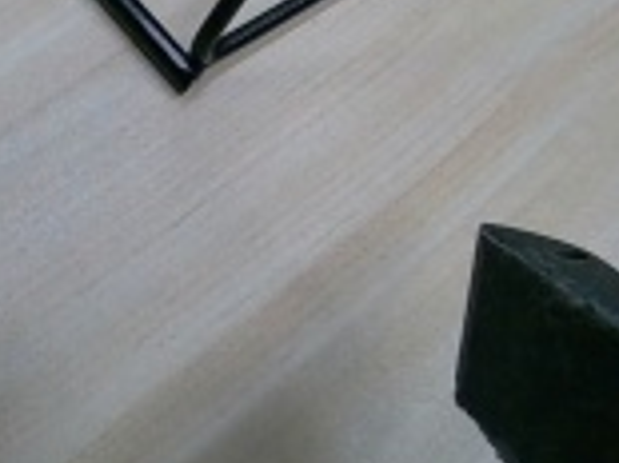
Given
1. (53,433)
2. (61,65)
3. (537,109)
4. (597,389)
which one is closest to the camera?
(597,389)

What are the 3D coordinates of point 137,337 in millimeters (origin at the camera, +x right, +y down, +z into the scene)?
(-25, 15, 123)

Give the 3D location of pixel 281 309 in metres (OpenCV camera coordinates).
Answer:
(-0.005, 0.012, 0.133)

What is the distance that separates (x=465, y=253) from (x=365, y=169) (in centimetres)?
2.1

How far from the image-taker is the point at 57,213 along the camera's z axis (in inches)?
4.99

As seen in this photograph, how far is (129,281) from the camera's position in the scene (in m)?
0.126

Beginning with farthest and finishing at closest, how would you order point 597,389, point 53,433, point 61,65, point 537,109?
point 537,109
point 61,65
point 53,433
point 597,389

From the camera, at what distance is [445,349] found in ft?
0.455

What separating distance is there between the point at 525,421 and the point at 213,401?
0.046m

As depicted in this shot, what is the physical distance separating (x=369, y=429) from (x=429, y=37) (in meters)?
0.073

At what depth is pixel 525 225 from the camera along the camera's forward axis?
0.501 ft

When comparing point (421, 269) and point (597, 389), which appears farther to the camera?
point (421, 269)

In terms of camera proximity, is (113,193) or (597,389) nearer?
(597,389)

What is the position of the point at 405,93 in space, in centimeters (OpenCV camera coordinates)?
(1.5, -2.4, 15.6)

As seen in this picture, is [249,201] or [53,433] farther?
[249,201]

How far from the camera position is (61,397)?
0.382ft

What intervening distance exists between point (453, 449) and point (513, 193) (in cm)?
4.6

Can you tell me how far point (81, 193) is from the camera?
5.09 inches

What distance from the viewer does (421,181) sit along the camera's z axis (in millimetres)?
150

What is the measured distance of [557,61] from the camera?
170mm

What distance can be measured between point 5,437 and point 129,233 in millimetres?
35

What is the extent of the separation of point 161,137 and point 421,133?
4.5cm

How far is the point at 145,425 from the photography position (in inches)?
4.68
